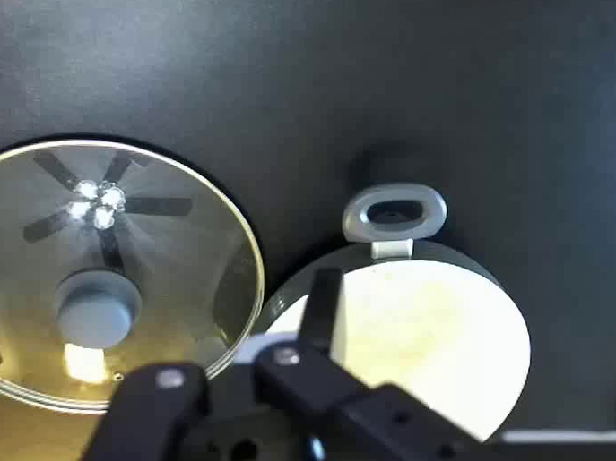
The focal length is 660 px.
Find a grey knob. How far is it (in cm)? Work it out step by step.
Position in the image: (98, 294)
Endpoints: (98, 269), (98, 348)
Size in pixels = 348 - 269 = 79 px
Physical size: about 6.2 cm
Distance from the camera = focal length * physical size / size in pixels = 660 * 6.2 / 79 = 51.8 cm
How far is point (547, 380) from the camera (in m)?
0.706
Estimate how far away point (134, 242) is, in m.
0.542
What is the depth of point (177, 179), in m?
0.525
